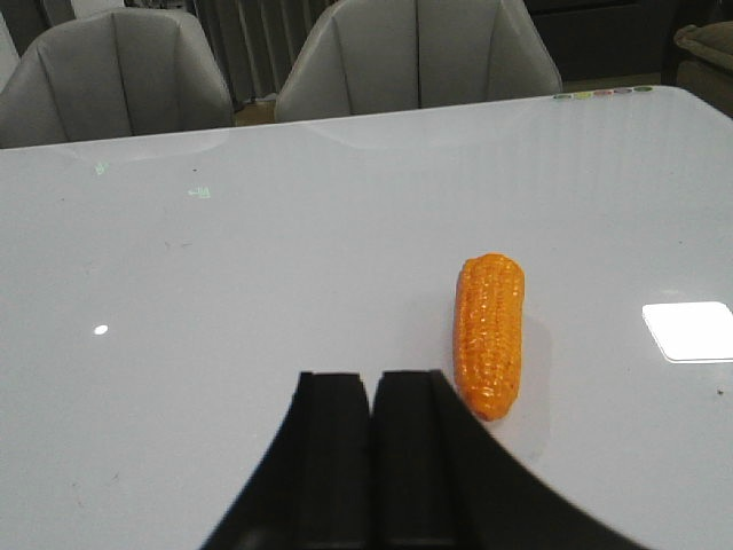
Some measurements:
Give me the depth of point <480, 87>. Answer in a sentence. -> Looking through the camera, point <480, 87> is about 97.2 cm away.
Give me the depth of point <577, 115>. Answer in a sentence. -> Looking through the camera, point <577, 115> is about 76.5 cm away.
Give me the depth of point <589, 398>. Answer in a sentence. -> Looking through the camera, point <589, 398> is about 33.3 cm away.
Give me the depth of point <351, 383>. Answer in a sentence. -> Looking through the camera, point <351, 383> is about 10.7 cm away.
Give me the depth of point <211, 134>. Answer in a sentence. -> Looking through the camera, point <211, 134> is about 88.4 cm away.
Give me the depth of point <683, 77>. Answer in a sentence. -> Looking through the camera, point <683, 77> is about 150.0 cm away.
